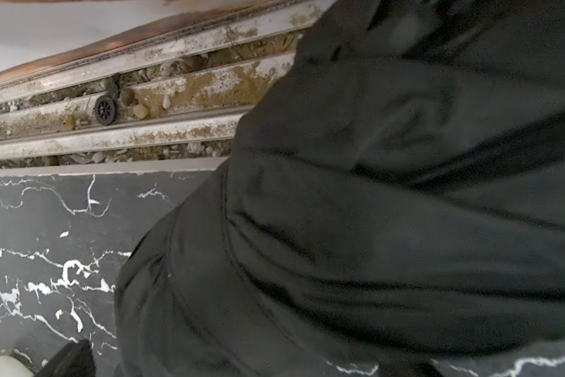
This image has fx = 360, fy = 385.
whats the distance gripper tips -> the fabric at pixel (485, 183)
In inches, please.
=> 2.9 inches
